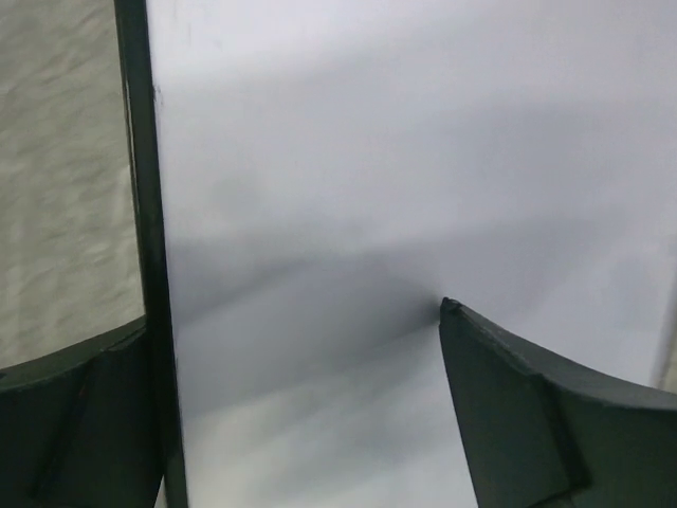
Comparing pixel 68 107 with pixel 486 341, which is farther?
pixel 68 107

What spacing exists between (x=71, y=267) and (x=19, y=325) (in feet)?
0.28

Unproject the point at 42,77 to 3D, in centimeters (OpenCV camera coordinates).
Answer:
(-22.1, -13.4, 30.7)

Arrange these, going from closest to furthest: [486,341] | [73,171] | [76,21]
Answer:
[486,341]
[76,21]
[73,171]

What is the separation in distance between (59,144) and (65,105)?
3.0cm

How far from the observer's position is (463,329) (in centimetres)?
12.1

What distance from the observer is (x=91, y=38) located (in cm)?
29.4

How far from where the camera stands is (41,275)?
353 millimetres

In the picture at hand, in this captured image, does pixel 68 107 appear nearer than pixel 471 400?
No

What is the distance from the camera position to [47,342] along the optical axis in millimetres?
371

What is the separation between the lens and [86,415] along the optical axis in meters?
0.08

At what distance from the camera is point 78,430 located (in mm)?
79

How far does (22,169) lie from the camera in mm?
330

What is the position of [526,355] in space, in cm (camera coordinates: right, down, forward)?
(4.2, 2.2, 9.2)

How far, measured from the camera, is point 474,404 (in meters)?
0.11

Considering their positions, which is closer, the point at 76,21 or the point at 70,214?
the point at 76,21

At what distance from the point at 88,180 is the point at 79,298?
0.10m

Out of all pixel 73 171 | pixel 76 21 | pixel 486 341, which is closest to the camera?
pixel 486 341

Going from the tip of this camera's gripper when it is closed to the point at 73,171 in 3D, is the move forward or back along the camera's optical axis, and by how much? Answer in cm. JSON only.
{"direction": "forward", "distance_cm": 17.4}

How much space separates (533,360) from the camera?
0.09 meters

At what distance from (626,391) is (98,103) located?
13.98 inches

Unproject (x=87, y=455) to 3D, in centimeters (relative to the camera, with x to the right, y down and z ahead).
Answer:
(-5.0, 4.0, 8.2)

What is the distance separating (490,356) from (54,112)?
0.36 m

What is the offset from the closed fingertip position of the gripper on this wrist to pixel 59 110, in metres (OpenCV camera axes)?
(-0.205, -0.129, 0.162)

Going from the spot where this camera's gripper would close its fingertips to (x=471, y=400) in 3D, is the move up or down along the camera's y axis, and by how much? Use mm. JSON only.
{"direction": "down", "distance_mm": 22}

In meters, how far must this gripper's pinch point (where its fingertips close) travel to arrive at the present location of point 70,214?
0.28
